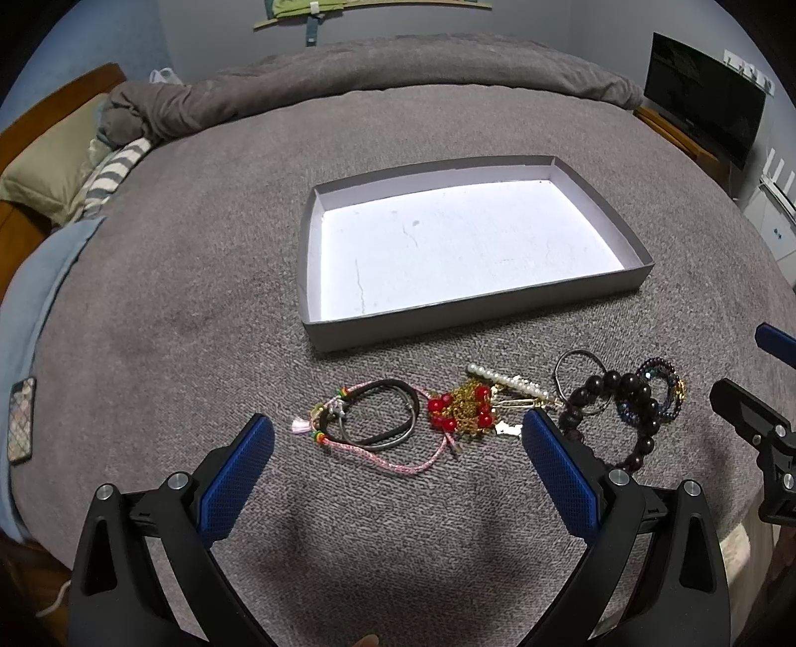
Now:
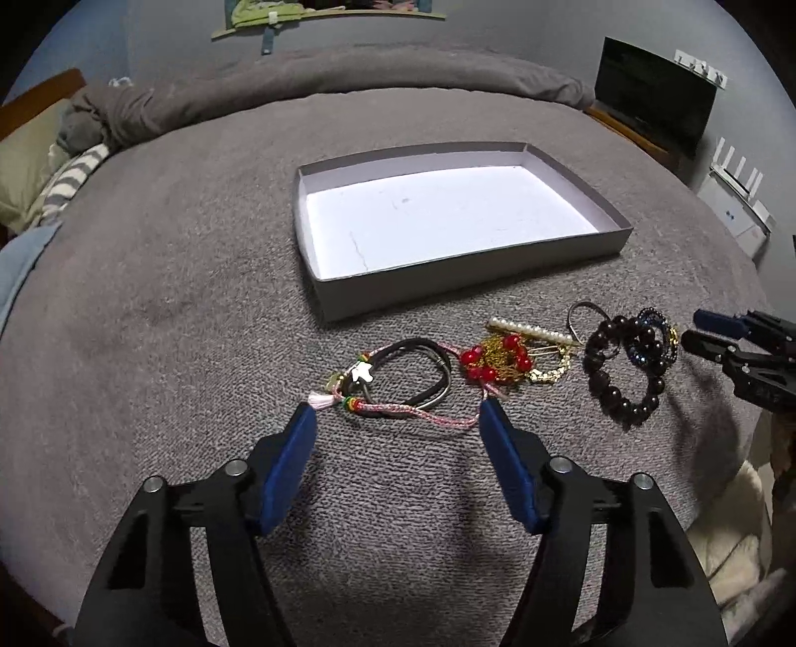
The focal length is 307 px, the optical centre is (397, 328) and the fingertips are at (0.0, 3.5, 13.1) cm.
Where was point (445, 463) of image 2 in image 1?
[394, 497]
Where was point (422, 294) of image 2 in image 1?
[410, 333]
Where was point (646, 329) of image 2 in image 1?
[642, 387]
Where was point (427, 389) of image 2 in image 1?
[394, 428]
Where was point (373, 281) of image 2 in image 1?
[356, 325]
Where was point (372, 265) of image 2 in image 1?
[368, 300]
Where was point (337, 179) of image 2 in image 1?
[353, 197]
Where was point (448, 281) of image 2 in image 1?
[437, 322]
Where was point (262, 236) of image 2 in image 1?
[277, 258]
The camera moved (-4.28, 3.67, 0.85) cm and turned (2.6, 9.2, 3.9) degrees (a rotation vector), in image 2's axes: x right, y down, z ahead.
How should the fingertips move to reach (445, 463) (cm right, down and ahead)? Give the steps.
Match in image 1: (394, 497)
Lens distortion: significant, but it mostly cancels in the depth
With the camera's turn undone = (394, 497) rotated by (-2.6, -9.2, -3.9) degrees = (356, 519)
Parallax in x = 356 − 445 = -89 px
Pixels from centre = 356 − 397 = -41 px
Depth = (focal length × move right − pixels from centre × move ahead) ÷ parallax = (307 × (-4.28) − (-41) × 0.85) ÷ (-89) = (-1313.96 − (-34.85)) ÷ (-89) = -1279.11 ÷ (-89) = 14.4 cm
Right of the camera ≈ 2.4 cm
Down from the camera ≈ 6.8 cm
Offset = (right, down, depth) − fingertips = (2.4, 6.8, 14.4) − (0.0, 3.5, 13.1) = (2.4, 3.3, 1.3) cm
Between the fingers? no
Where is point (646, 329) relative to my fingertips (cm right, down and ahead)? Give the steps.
Match in image 1: (642, 387)
Lens distortion: too large to triangulate
Depth ≈ 17.5 cm
Right of the camera ≈ 18.7 cm
Down from the camera ≈ 0.1 cm
Offset = (right, down, depth) − fingertips = (18.7, 0.1, 17.5) − (0.0, 3.5, 13.1) = (18.7, -3.4, 4.4) cm
Between the fingers? no
